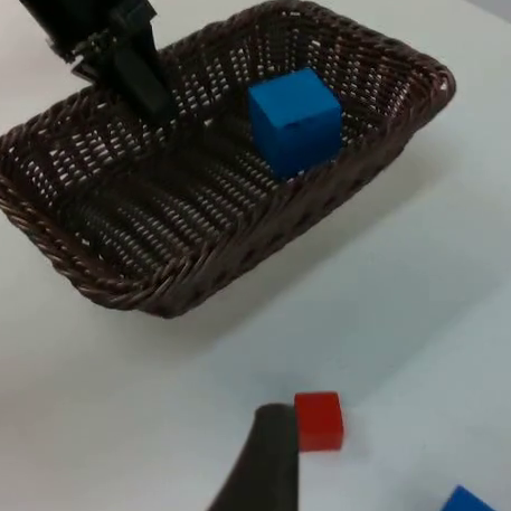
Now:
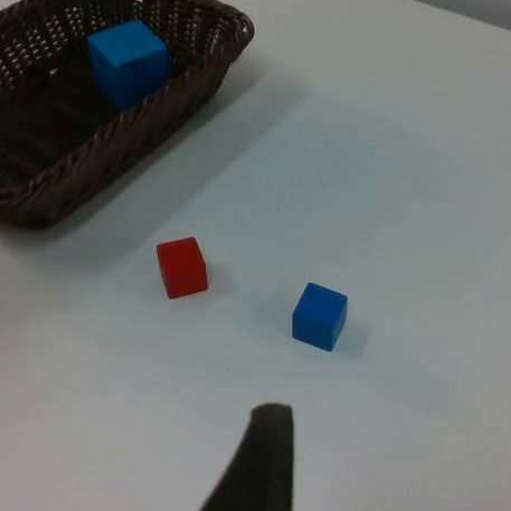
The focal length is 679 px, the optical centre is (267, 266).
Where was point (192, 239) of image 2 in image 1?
[334, 395]
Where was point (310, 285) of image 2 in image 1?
[459, 489]
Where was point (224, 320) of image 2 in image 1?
[348, 495]
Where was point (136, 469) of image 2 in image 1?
out of view
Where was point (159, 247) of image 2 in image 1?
[298, 396]
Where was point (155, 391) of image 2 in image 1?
out of view
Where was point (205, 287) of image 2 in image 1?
[338, 448]
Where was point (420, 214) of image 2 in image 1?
out of view
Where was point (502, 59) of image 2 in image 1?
out of view
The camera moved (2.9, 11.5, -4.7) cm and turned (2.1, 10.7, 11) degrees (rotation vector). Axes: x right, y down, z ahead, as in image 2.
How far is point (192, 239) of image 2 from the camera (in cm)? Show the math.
In image 1: (334, 395)
Lens distortion: small
Without the rotation = (334, 395) rotated by (-2.1, -10.7, -11) degrees = (234, 417)
Disparity in y = 417 - 239 = 178 px
Pixels from centre = 417 - 266 = 151 px
Depth = (focal length × move down - pixels from centre × move ahead) / disparity = (679 × 11.5 - 151 × (-4.7)) / 178 = (7808.5 - (-709.7)) / 178 = 8518.2 / 178 = 47.9 cm
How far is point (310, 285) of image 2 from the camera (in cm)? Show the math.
In image 1: (459, 489)
Lens distortion: small
Without the rotation = (459, 489) rotated by (-2.1, -10.7, -11) degrees = (369, 479)
Disparity in y = 479 - 285 = 194 px
Pixels from centre = 479 - 266 = 213 px
Depth = (focal length × move down - pixels from centre × move ahead) / disparity = (679 × 11.5 - 213 × (-4.7)) / 194 = (7808.5 - (-1001.1)) / 194 = 8809.6 / 194 = 45.4 cm
